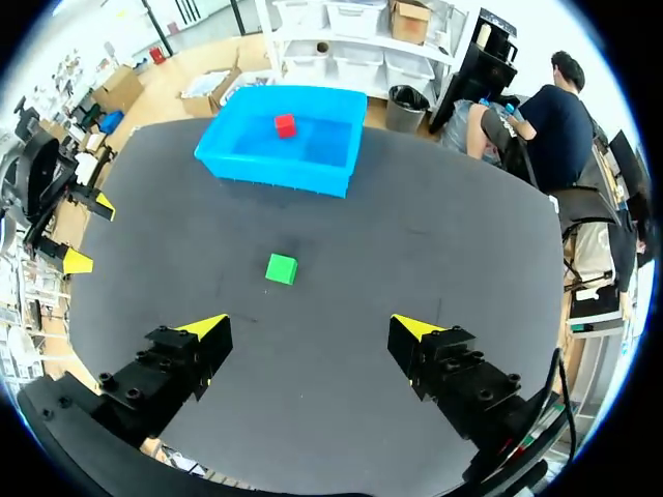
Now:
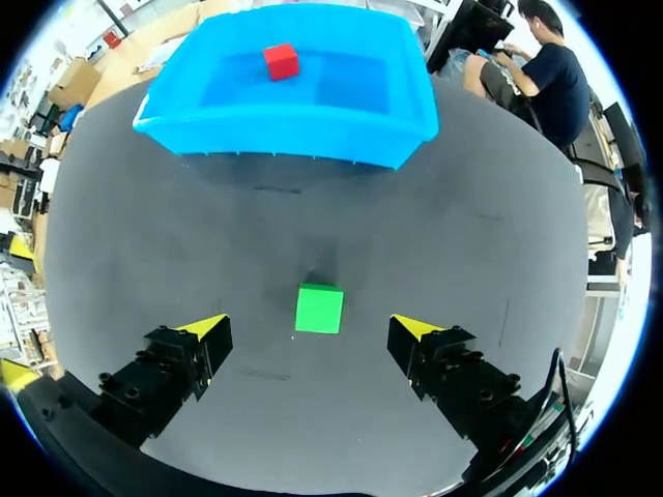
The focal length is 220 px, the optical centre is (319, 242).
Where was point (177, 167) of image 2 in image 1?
[216, 185]
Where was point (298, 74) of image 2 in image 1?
[296, 134]
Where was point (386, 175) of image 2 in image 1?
[337, 201]
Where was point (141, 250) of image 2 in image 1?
[182, 230]
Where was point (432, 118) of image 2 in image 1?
[349, 165]
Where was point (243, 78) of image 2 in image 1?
[262, 134]
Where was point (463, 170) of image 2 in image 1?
[397, 199]
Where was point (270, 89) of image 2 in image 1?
[277, 144]
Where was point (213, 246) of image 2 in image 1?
[231, 233]
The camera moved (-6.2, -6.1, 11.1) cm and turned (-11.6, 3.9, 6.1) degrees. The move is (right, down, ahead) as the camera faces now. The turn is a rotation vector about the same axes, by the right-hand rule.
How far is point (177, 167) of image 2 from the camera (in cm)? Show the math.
In image 1: (216, 185)
Lens distortion: too large to triangulate
Estimated depth ≈ 17.5 cm
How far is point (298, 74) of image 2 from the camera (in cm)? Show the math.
In image 1: (296, 134)
Lens distortion: too large to triangulate
Estimated depth ≈ 18.1 cm
